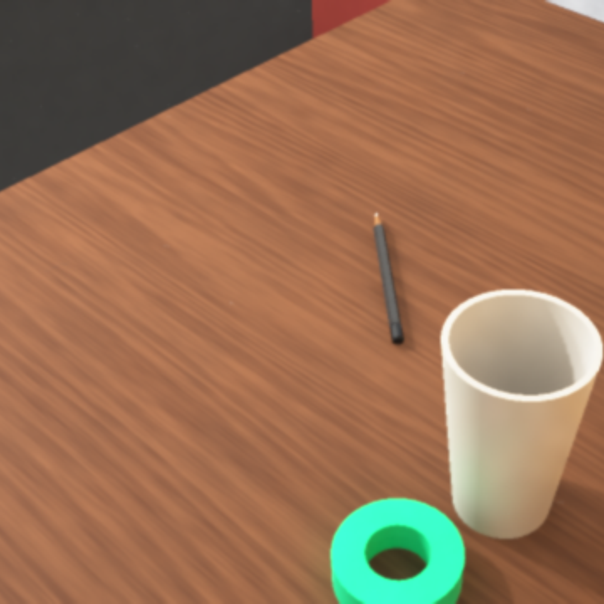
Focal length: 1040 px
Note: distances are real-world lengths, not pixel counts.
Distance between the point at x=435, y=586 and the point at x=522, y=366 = 116 millimeters
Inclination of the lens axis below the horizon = 41 degrees
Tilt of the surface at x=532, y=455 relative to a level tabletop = 84 degrees
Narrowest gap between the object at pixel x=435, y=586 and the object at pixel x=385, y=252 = 130 millimeters
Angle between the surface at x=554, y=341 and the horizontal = 84 degrees
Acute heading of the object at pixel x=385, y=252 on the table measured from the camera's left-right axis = 87 degrees
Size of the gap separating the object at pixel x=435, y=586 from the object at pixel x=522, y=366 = 13 millimeters
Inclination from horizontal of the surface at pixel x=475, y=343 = 84 degrees
